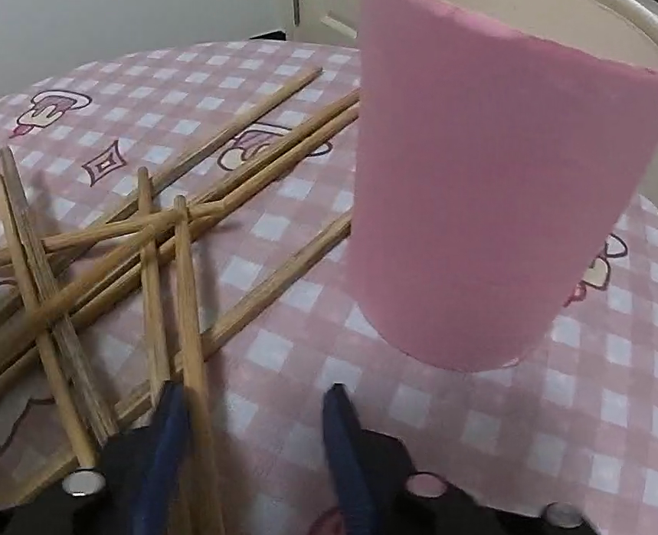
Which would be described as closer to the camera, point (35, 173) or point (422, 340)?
point (422, 340)

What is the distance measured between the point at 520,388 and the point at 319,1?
150.6 centimetres

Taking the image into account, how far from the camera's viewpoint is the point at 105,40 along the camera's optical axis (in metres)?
1.26

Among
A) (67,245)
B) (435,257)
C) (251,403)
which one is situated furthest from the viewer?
(67,245)

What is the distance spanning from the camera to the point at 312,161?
20.9 centimetres

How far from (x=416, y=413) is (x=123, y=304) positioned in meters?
0.11

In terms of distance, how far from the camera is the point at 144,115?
23.5 cm

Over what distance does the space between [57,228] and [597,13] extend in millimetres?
218

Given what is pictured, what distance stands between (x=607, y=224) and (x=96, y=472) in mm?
124

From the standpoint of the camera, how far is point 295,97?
0.24 metres

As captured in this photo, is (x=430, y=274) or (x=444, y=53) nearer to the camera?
(x=444, y=53)

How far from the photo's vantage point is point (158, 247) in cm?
17.0

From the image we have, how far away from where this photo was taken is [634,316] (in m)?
0.16

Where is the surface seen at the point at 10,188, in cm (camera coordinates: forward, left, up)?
(16.4, 13.2, 3.5)

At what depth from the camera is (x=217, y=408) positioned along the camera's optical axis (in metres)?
0.14

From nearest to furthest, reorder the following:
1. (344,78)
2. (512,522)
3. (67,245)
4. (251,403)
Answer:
(512,522) < (251,403) < (67,245) < (344,78)

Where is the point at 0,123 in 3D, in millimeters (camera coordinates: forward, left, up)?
(239, 204, 95)

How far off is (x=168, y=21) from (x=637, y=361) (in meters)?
1.59

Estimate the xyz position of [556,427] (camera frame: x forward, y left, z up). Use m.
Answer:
(0.136, -0.076, -0.050)

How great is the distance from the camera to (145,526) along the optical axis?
0.223 ft

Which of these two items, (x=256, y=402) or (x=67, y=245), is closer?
(x=256, y=402)

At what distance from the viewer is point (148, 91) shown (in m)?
0.25

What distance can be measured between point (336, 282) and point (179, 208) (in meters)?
0.07
